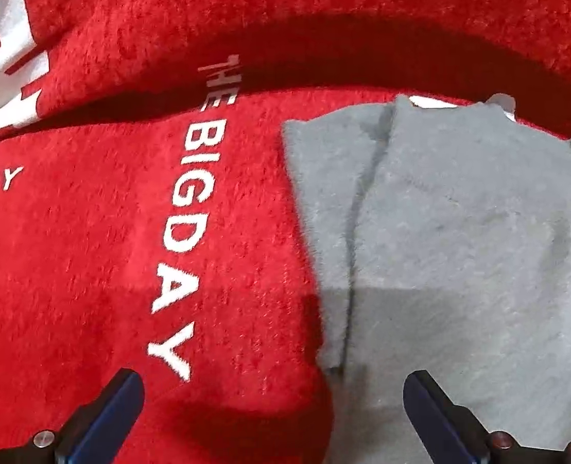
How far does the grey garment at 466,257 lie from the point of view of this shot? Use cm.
Looks like 18.0 centimetres.
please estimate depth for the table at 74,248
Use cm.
20.9 centimetres or so.
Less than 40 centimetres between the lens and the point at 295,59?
yes
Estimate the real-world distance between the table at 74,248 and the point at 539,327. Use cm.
roughly 35.0 centimetres
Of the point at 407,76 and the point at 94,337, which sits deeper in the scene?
The point at 407,76, by depth.
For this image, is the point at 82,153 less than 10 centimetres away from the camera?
no
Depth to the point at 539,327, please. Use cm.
Looks like 16.1 centimetres.
